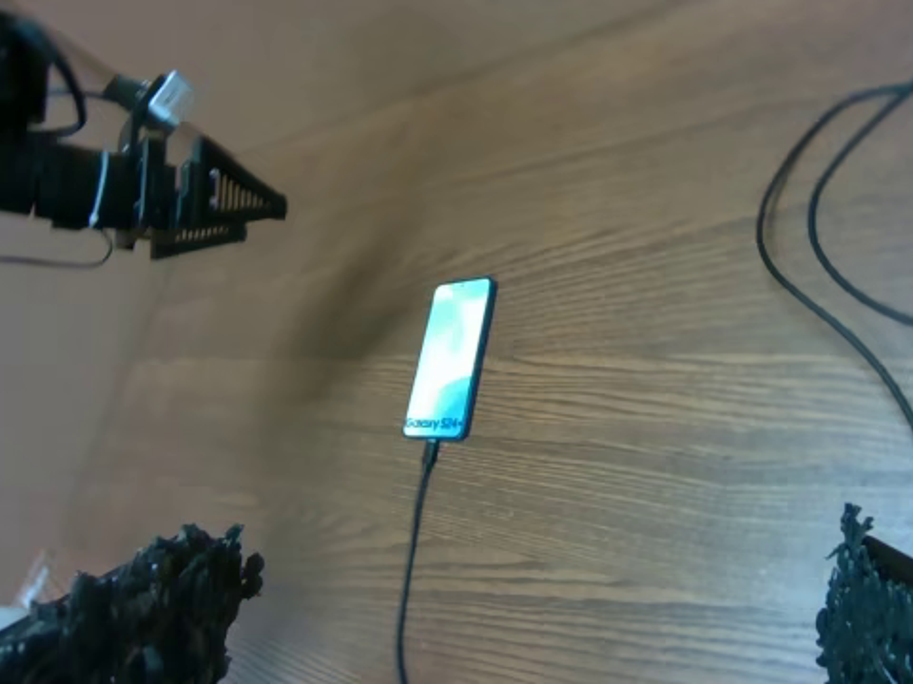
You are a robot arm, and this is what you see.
Along its longest axis, how long is the phone? Use a full sentence.
Lengthwise, the phone comes in at around 0.161 m.

